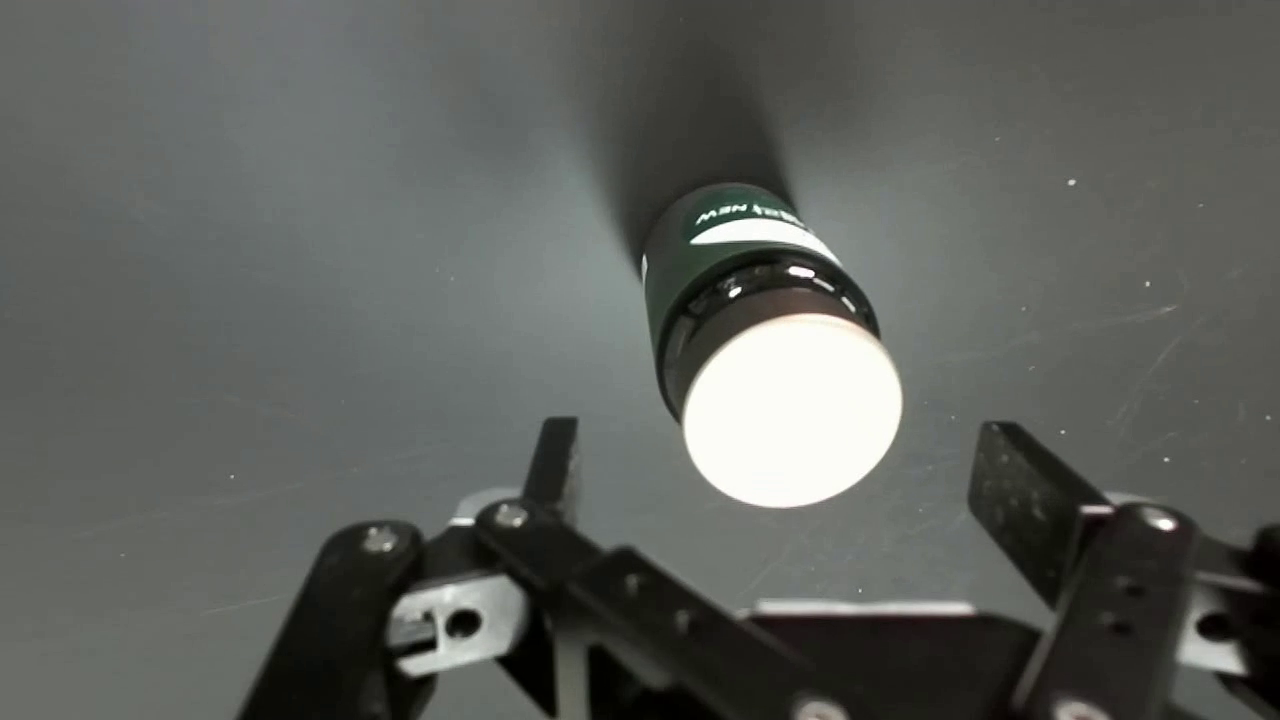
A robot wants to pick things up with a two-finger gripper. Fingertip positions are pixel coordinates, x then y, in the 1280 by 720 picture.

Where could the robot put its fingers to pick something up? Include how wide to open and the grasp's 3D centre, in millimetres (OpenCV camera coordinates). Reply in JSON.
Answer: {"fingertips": [[630, 414], [907, 290]], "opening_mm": 85, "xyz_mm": [34, -2, 207]}

